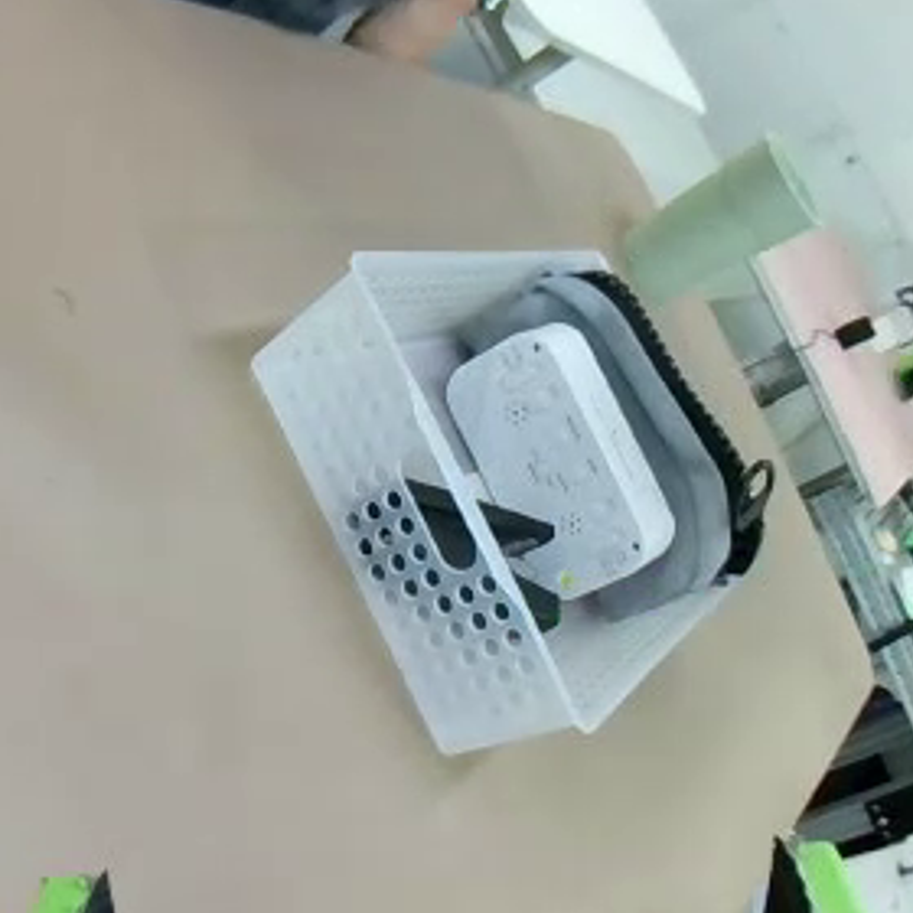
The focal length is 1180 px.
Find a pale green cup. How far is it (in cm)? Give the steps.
Pixel: (732, 216)
Edge pixels: (692, 187), (739, 269)
Size in the image = √((739 − 692)² + (269 − 187)²) = 95 px
Physical size ≈ 7.9 cm
Distance = focal length × physical size / size in the image = 1180 × 7.9 / 95 = 98.1 cm
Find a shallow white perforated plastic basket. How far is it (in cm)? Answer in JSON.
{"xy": [357, 373], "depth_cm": 47.5}
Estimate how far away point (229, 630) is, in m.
0.436
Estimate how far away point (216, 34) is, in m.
0.611
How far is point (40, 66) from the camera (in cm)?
48.6
